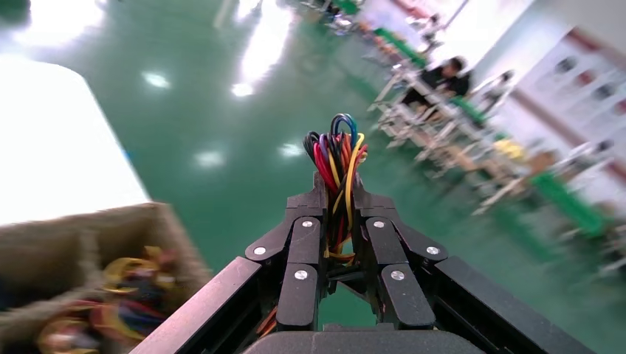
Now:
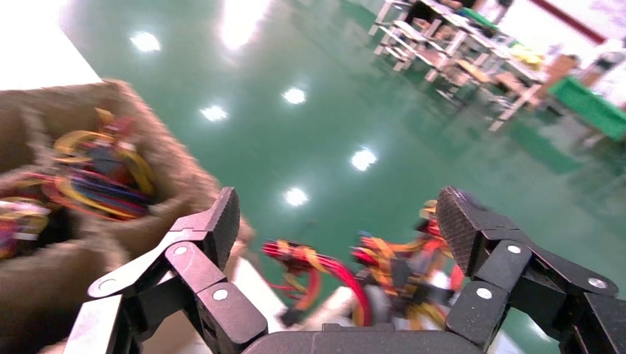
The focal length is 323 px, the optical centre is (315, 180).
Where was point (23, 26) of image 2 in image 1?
[67, 101]
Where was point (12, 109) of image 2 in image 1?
[74, 231]
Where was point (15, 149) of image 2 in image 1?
[63, 259]
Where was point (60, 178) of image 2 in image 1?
[107, 306]
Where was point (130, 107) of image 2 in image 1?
[166, 230]
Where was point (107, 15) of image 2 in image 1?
[130, 68]
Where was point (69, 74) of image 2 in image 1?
[99, 150]
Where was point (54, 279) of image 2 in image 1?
out of view
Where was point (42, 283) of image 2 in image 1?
out of view
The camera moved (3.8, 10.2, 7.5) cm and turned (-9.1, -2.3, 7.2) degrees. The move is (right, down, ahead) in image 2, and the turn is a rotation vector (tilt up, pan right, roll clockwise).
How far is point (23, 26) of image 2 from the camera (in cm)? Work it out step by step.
Match in image 1: (67, 101)
Lens distortion: small
Corrected for the turn = (67, 101) rotated by (9.1, 2.3, -7.2) degrees = (65, 80)
Disparity in y = 80 − 26 = 54 px
Pixels from centre = 80 − 180 = -100 px
Depth = (focal length × move down − pixels from centre × move ahead) / disparity = (323 × 10.2 − (-100) × 7.5) / 54 = (3294.6 − (-750)) / 54 = 4044.6 / 54 = 74.9 cm
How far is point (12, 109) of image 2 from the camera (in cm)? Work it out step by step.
Match in image 1: (74, 231)
Lens distortion: small
Corrected for the turn = (74, 231) rotated by (9.1, 2.3, -7.2) degrees = (103, 206)
Disparity in y = 206 − 109 = 97 px
Pixels from centre = 206 − 180 = 26 px
Depth = (focal length × move down − pixels from centre × move ahead) / disparity = (323 × 10.2 − 26 × 7.5) / 97 = (3294.6 − 195) / 97 = 3099.6 / 97 = 32.0 cm
